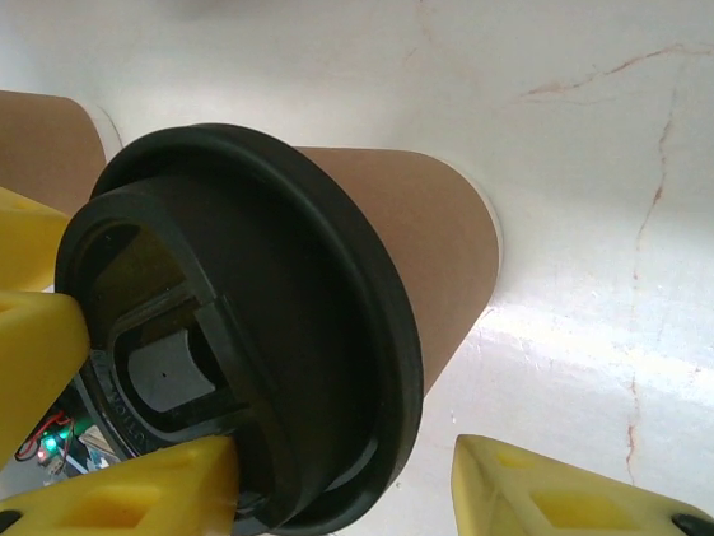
Q: i need the depth for the spot at pixel (157,19)
Answer in a sentence.
A: That's 222 mm.
Q: which is nearer, the spot at pixel (628,238) or the spot at pixel (194,326)
Answer in a sentence.
A: The spot at pixel (194,326) is closest.
Q: Compare the depth of the spot at pixel (619,42) and the spot at pixel (630,401); which is closer to the camera? Tell me briefly.
A: The spot at pixel (619,42), it seems.
